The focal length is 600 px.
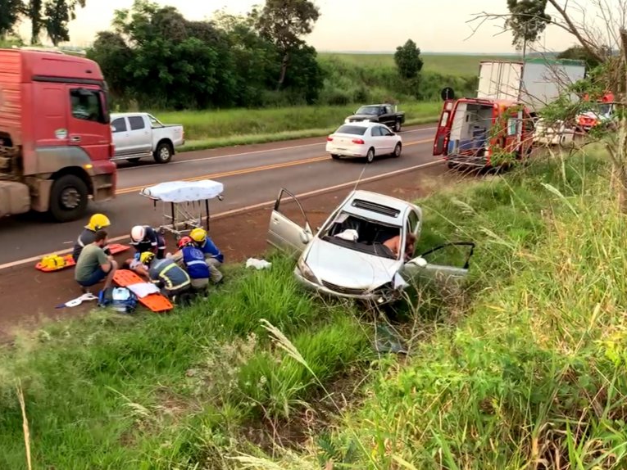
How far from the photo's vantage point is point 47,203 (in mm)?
10618

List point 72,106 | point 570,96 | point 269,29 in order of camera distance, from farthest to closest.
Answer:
point 269,29, point 72,106, point 570,96

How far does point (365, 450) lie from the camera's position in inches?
136

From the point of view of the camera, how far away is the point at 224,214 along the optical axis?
41.0ft

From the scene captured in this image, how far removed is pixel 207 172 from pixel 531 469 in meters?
15.1

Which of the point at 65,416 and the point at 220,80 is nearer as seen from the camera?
the point at 65,416

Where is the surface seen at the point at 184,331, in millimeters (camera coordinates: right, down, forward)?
(-1485, 1111, 6779)

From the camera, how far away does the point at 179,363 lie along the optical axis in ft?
20.2

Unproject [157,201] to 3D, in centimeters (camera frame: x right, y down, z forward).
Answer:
(-346, -74, 1300)

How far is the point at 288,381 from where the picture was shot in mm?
5669

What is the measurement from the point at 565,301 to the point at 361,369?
250 cm

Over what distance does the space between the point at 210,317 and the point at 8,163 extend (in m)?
5.88

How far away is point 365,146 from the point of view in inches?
825

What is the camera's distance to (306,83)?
4319 centimetres

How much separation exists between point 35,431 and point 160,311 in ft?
8.35

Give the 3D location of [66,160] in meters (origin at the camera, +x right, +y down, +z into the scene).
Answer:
(-4.62, -1.41, 10.87)

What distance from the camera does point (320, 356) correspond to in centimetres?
630

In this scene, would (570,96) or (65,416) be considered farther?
(570,96)

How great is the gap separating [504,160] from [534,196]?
4.51m

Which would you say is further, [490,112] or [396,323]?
[490,112]

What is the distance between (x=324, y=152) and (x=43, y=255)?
1556 centimetres

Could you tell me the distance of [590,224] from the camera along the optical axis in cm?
543

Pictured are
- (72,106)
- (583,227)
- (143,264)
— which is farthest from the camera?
(72,106)
